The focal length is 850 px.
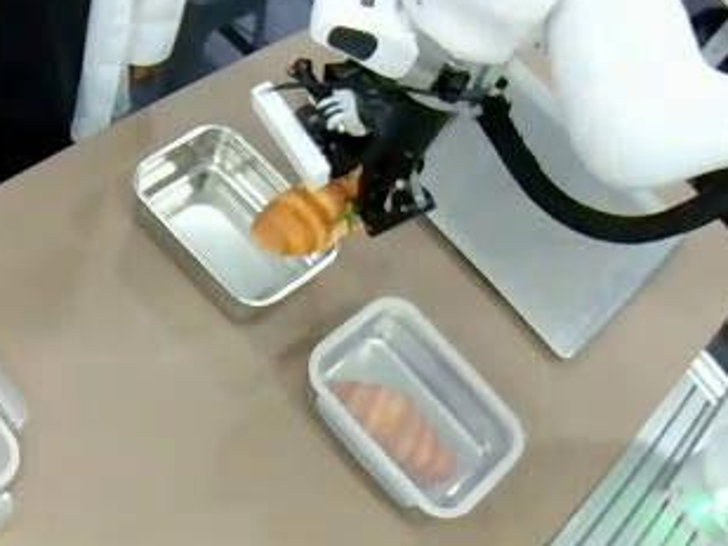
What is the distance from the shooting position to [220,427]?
726 millimetres

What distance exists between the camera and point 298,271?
32.79 inches

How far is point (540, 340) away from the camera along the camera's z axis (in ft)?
2.940

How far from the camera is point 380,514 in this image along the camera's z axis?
0.735 meters

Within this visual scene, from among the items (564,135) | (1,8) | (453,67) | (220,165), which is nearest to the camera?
(453,67)

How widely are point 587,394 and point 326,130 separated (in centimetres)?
46.9

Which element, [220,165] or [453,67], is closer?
[453,67]

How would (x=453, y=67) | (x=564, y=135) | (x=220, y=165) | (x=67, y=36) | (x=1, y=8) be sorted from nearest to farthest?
(x=453, y=67)
(x=1, y=8)
(x=67, y=36)
(x=220, y=165)
(x=564, y=135)

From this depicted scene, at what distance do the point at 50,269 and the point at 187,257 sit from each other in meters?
0.129

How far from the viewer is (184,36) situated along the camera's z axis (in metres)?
1.717

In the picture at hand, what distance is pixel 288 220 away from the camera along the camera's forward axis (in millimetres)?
671

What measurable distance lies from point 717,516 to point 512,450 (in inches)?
17.54

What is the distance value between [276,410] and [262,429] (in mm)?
23

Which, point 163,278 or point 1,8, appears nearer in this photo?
point 1,8

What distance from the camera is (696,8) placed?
3158 mm

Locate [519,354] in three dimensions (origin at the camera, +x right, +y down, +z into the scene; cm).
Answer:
(16.3, 8.1, 87.9)

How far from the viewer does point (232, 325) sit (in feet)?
2.559

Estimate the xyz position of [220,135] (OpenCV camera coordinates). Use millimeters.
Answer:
(-138, -137, 828)

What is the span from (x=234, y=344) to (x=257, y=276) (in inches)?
3.07

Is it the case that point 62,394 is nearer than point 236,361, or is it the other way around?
point 62,394

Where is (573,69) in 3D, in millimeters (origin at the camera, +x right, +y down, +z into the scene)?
(129, -124, 501)

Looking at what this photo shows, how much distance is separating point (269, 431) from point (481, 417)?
198mm

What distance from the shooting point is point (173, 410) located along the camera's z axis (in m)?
0.719
